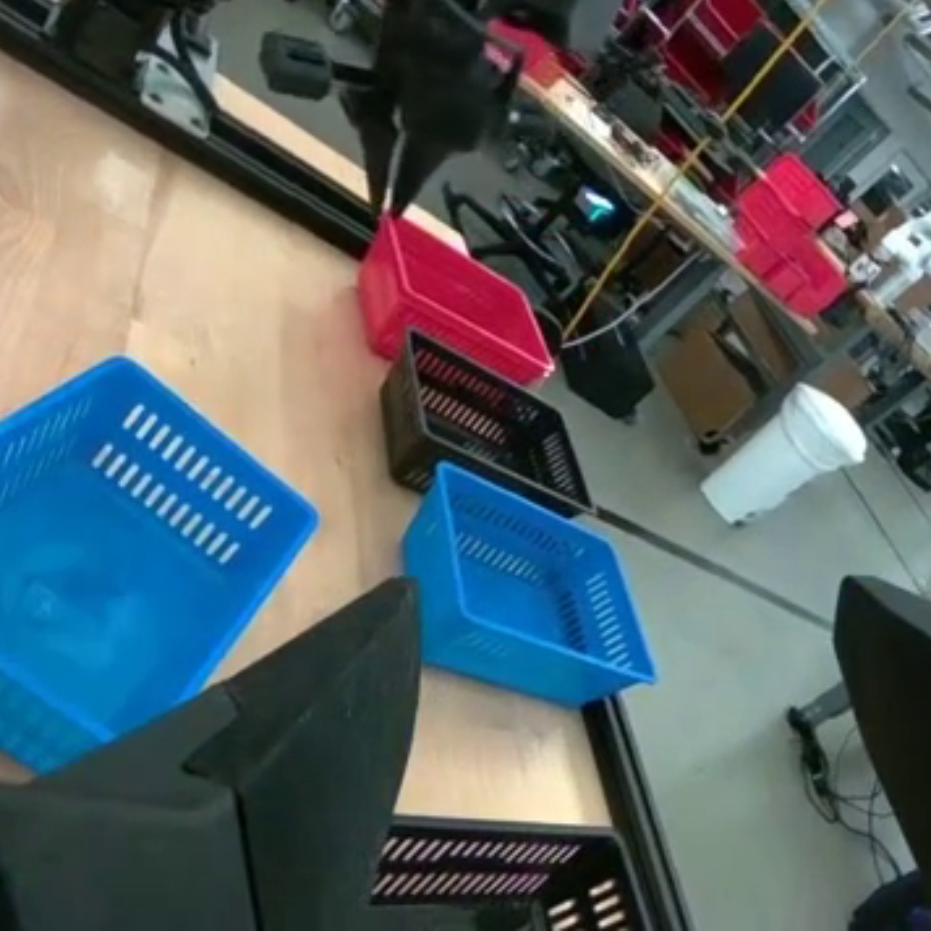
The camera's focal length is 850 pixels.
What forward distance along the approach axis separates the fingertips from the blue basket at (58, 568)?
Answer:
208 millimeters from the fingertips.
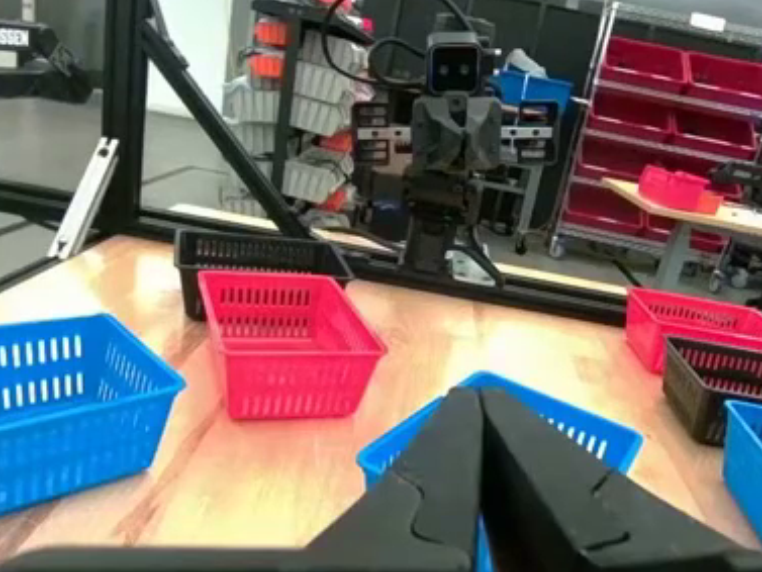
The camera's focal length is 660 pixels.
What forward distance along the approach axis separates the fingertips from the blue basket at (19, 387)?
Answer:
247 millimeters from the fingertips.
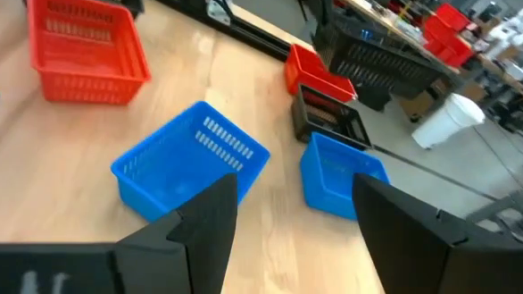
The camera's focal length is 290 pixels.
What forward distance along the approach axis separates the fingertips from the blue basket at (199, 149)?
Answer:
255 millimeters from the fingertips.
